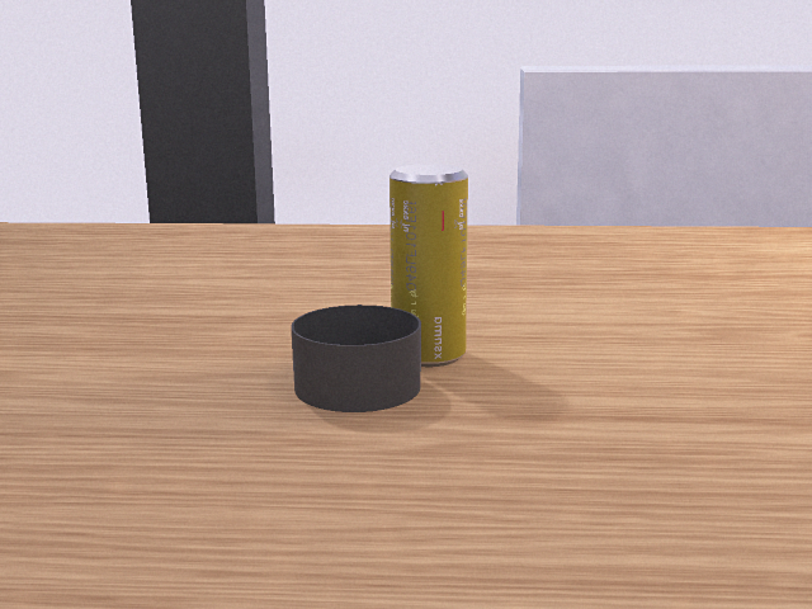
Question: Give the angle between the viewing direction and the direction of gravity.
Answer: Around 73 deg

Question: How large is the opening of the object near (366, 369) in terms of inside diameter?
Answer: Around 8.1 centimeters

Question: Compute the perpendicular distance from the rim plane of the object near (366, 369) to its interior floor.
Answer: Around 3.5 centimeters

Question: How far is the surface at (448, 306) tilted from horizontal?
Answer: Around 90 deg

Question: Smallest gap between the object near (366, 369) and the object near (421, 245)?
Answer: Around 0.7 centimeters

